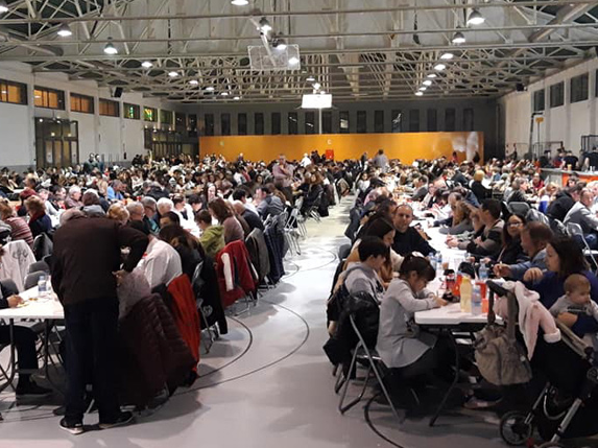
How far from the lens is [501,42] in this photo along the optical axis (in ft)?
66.1

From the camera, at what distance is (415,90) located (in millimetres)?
36924

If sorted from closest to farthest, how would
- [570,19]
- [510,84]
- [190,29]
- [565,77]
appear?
[570,19] < [190,29] < [565,77] < [510,84]

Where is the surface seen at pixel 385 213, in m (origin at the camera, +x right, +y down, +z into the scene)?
(0.84, -0.10, 6.87)

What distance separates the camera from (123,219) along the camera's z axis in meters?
6.88

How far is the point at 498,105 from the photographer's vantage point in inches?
1644

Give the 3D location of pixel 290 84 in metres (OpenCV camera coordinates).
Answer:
(-0.43, -7.13, 35.77)

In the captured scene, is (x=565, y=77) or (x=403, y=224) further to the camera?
(x=565, y=77)

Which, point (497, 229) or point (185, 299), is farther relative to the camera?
point (497, 229)

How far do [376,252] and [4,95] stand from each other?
20.7 metres

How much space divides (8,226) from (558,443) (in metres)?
5.76

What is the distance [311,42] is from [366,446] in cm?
2427

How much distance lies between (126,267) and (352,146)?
36604mm

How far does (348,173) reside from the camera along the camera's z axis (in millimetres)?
25795

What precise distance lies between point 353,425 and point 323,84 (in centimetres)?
3091

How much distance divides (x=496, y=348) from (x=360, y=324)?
957 mm

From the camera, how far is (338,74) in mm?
32721

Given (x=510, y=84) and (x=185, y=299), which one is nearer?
(x=185, y=299)

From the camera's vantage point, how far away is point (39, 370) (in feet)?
15.9

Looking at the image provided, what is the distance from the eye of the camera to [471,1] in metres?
17.3

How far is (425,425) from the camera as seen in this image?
4399 millimetres

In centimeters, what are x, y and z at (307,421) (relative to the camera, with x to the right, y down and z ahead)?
(5, 125, 451)

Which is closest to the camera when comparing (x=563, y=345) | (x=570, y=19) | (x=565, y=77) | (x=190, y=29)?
(x=563, y=345)
